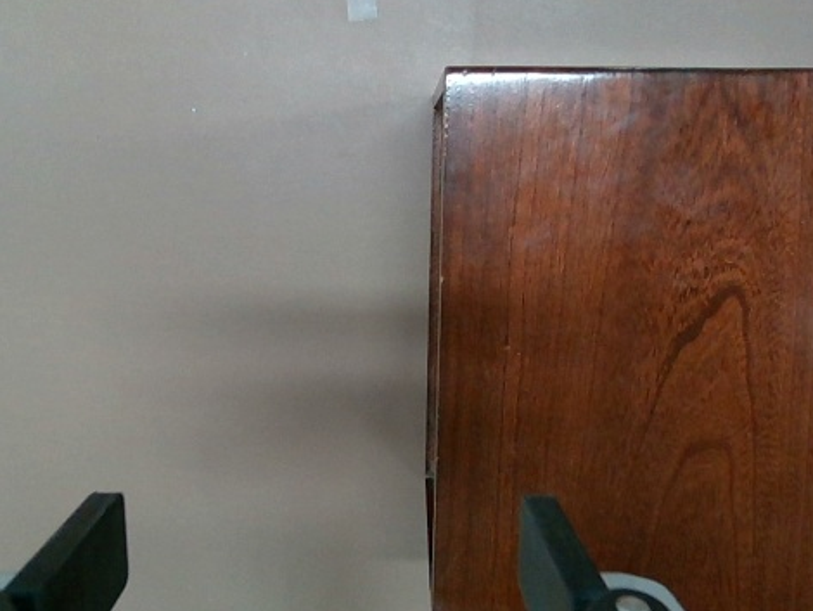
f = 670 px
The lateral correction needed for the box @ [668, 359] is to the right.
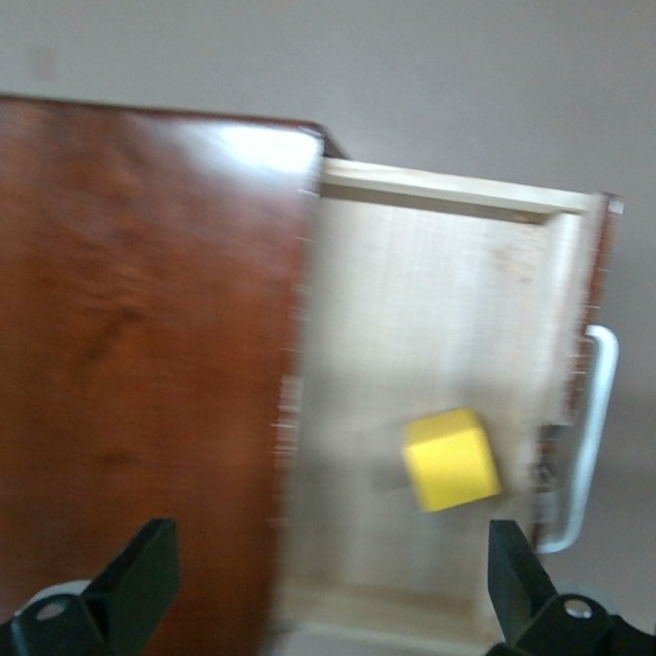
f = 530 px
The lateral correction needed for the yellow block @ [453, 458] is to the right.
